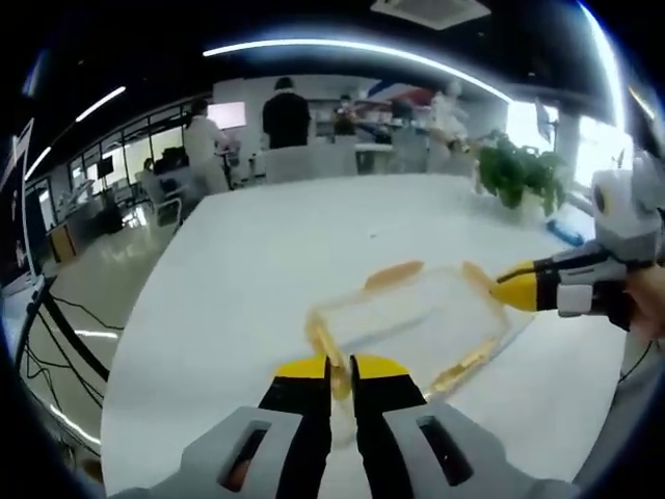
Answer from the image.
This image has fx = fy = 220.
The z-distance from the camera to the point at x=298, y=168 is 92.7 centimetres.
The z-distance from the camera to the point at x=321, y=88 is 357.5 centimetres.
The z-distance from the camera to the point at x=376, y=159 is 314.9 centimetres.
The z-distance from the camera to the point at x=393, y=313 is 26.1 centimetres.
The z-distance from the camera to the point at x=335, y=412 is 16.6 centimetres.
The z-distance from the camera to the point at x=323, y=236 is 48.1 centimetres.
